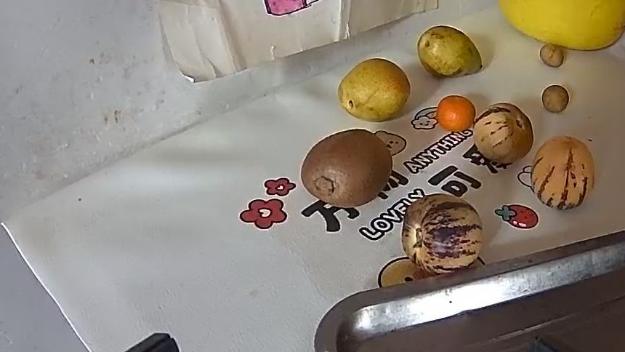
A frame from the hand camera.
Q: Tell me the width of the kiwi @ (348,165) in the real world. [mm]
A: Looks like 60 mm.
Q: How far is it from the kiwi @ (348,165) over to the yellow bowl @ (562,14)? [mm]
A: Somewhere around 385 mm.
